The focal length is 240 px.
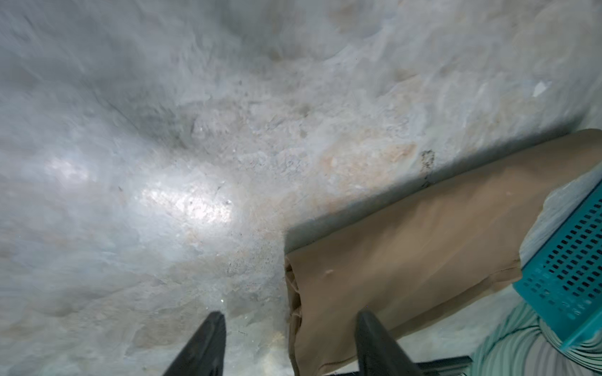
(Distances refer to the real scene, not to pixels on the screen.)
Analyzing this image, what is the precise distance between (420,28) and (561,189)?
1.328 ft

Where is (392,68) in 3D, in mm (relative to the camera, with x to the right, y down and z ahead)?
(62, -76, 164)

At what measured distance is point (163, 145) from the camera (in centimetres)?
12.3

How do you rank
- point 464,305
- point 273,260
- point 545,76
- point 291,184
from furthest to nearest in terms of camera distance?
1. point 464,305
2. point 545,76
3. point 273,260
4. point 291,184

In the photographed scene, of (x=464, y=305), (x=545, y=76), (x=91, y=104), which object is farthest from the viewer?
(x=464, y=305)

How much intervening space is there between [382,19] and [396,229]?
15.1cm

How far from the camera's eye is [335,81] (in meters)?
0.149

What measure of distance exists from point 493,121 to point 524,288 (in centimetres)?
40.6

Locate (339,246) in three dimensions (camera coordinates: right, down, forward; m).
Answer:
(0.031, 0.044, 0.199)

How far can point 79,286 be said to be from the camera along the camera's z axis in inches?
5.40

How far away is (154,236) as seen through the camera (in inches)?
5.63

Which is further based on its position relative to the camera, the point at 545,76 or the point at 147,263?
the point at 545,76

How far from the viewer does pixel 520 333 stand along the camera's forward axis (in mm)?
656

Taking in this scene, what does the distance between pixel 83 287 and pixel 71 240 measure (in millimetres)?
33

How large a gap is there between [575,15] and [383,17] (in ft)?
0.692

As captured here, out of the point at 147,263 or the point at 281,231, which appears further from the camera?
the point at 281,231

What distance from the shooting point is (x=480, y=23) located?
17.8 cm

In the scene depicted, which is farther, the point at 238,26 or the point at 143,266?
the point at 143,266

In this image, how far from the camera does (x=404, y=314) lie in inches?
12.52

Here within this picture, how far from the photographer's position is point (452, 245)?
0.284 m

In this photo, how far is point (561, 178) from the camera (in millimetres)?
280

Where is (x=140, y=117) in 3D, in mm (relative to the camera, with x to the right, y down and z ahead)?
(-79, -33, 114)

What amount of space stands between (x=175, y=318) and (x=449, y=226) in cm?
26.2
